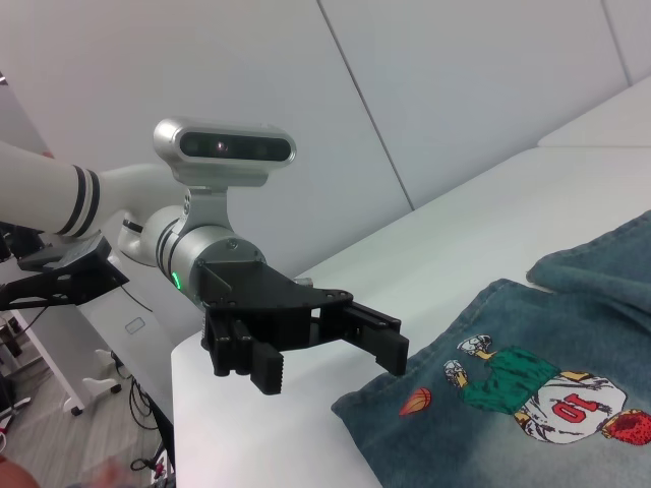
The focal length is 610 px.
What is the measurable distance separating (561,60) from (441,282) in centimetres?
47.5

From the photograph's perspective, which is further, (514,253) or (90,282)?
(90,282)

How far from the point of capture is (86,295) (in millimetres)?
1789

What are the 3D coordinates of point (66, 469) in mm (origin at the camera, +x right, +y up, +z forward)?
(-1103, -932, 2589)

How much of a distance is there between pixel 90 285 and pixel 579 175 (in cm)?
145.6

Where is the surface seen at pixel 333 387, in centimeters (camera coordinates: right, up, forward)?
(0.1, -12.5, 53.9)

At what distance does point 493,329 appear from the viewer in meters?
0.483

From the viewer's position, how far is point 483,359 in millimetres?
456

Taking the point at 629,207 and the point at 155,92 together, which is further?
the point at 155,92

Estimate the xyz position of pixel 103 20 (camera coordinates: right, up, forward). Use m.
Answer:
(-0.276, 0.272, 0.752)

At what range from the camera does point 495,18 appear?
87.4 cm

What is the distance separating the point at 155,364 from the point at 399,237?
1197mm

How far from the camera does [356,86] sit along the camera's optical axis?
85.3 centimetres

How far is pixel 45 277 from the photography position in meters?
1.776

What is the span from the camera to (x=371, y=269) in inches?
29.97

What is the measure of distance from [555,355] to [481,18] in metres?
0.599

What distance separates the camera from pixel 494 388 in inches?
16.53

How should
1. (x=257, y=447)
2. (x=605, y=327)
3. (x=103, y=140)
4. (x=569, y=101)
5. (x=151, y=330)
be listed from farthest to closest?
(x=151, y=330), (x=569, y=101), (x=103, y=140), (x=257, y=447), (x=605, y=327)

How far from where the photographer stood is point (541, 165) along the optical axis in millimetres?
816

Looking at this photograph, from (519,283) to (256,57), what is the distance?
0.465 metres

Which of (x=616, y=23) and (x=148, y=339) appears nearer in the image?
(x=616, y=23)

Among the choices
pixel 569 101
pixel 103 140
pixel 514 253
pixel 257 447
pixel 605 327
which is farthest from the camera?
pixel 569 101

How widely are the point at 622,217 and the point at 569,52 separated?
0.434 meters
